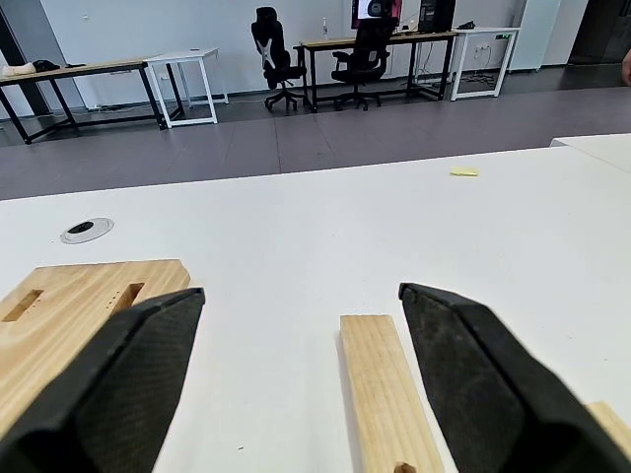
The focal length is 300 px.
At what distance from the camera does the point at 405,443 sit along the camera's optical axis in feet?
0.482

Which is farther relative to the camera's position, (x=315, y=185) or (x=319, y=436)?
(x=315, y=185)

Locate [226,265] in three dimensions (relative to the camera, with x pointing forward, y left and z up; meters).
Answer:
(0.288, 0.081, -0.001)

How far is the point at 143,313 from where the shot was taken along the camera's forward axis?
0.229ft

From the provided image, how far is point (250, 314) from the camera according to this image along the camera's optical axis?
240mm

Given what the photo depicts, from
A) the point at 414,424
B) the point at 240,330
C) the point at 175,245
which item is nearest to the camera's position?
the point at 414,424

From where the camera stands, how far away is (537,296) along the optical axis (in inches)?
9.03

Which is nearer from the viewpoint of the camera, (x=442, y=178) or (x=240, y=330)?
(x=240, y=330)

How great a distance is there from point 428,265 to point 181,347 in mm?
233

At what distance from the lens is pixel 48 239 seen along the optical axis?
1.170ft

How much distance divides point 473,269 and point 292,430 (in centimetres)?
19.7

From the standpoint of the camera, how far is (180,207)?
15.27 inches

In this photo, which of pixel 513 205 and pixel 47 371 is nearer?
pixel 47 371

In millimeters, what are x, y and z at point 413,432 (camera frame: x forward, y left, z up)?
(152, -52, -85)

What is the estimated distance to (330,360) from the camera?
204 millimetres

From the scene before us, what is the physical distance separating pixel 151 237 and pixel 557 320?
0.383 m

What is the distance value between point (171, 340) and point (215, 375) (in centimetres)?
13.9

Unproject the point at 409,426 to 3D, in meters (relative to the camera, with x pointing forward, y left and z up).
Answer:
(0.154, -0.051, -0.083)

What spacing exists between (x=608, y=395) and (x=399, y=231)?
195 mm

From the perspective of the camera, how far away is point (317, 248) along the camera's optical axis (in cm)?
30.0

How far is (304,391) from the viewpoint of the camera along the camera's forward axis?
0.188m

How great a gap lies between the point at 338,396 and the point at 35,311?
24.0 centimetres

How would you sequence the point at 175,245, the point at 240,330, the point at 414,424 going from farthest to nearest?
the point at 175,245
the point at 240,330
the point at 414,424
